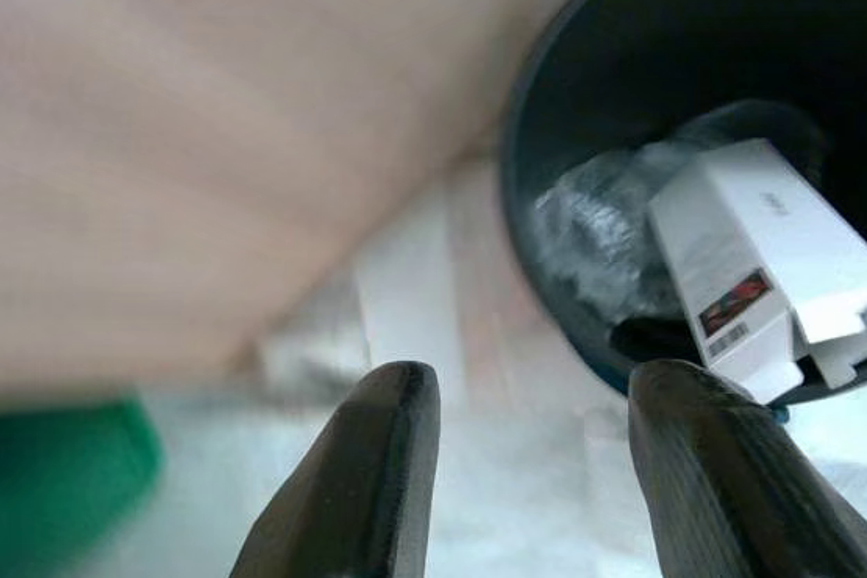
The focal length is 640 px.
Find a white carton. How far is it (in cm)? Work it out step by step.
Position in the image: (764, 260)
Edges: (697, 349), (837, 212)
Span in pixels = sqrt((837 - 697)^2 + (349 - 212)^2) = 196 px
True span: about 12.3 cm
Depth = focal length * true span / span in pixels = 640 * 12.3 / 196 = 40.2 cm
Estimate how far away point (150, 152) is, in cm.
37.5
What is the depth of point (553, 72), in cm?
39.3
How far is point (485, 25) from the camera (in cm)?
50.1
